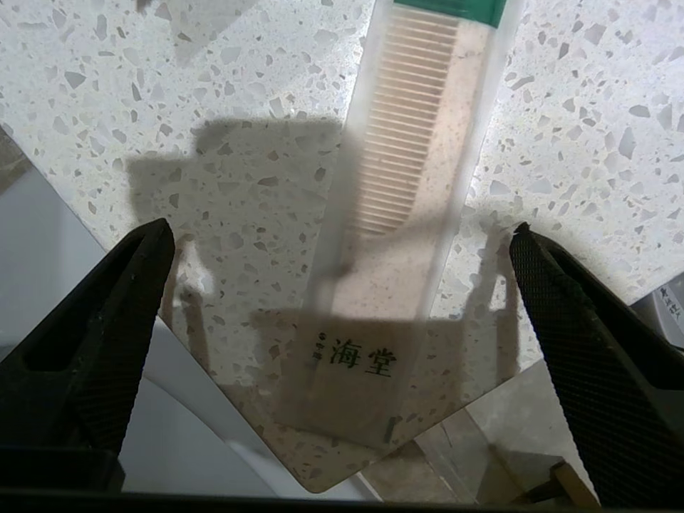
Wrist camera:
1. Find the distance between the spot at pixel (566,302) and the spot at pixel (380,363). (Unit: centimetres)
They're about 6.1 cm apart.
2. The comb packet @ (405,143) is further than the spot at pixel (566,302) by how much in centimetres?
By about 2.9 cm.
3. Looking at this photo, what's the depth of the spot at pixel (683,209) in centimetres?
Roughly 13.9 cm.
